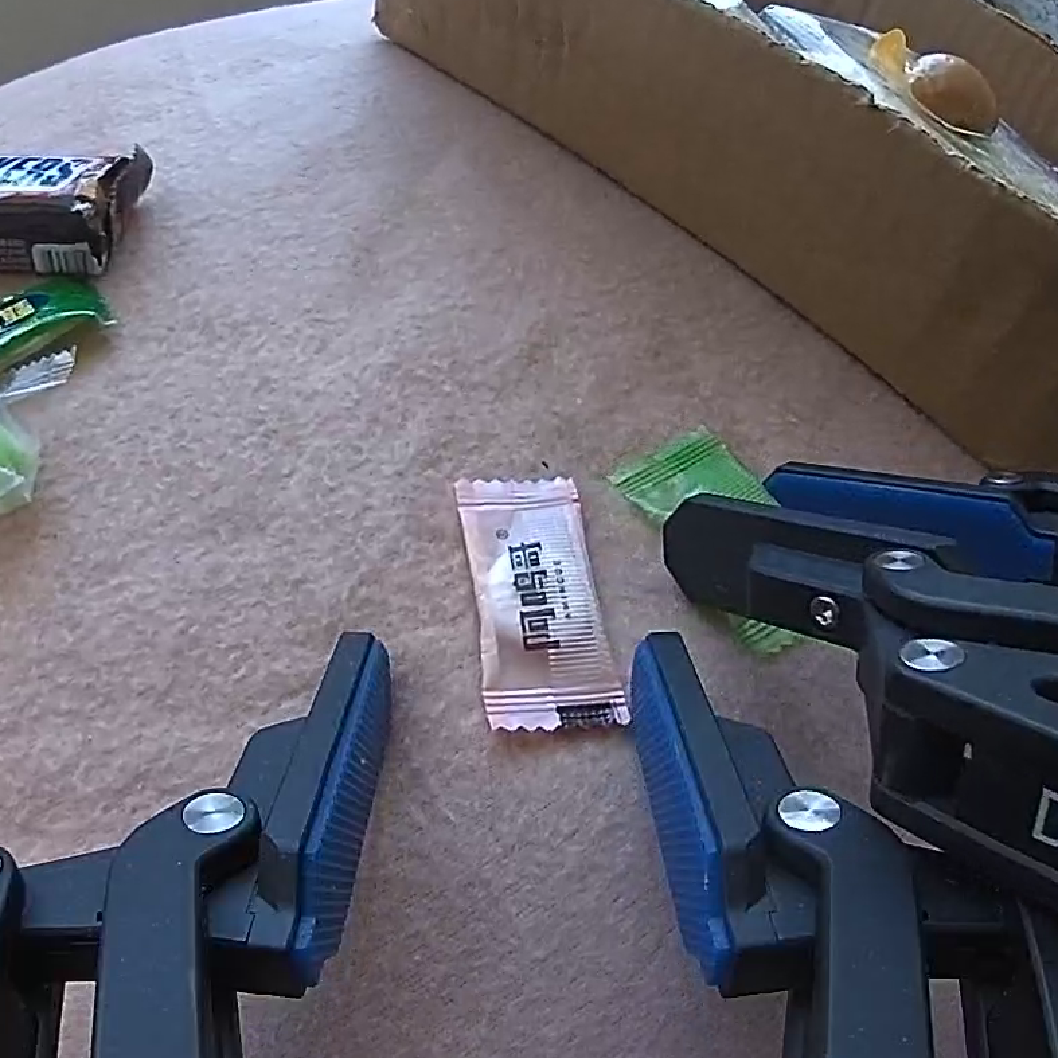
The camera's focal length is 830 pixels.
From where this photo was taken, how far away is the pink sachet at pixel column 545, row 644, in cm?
12.8 centimetres

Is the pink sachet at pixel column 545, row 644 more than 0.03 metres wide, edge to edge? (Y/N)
N

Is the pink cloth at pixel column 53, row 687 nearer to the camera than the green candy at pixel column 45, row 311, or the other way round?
the pink cloth

